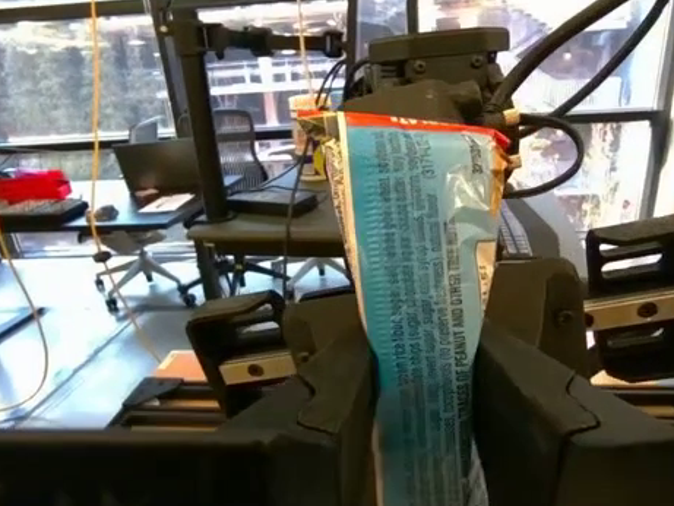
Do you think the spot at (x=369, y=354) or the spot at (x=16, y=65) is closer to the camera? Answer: spot at (x=369, y=354)
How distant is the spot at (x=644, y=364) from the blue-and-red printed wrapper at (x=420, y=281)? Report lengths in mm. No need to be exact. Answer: 122
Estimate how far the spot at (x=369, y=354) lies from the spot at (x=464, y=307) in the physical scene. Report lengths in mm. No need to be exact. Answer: 19
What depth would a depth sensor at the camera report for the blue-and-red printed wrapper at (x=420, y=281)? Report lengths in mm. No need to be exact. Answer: 84
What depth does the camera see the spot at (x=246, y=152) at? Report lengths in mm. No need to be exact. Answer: 2723
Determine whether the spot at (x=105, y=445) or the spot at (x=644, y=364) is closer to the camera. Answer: spot at (x=105, y=445)
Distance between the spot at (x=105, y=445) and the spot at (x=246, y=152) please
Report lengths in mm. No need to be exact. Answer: 2791
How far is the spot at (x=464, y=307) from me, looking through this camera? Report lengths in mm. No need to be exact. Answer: 86
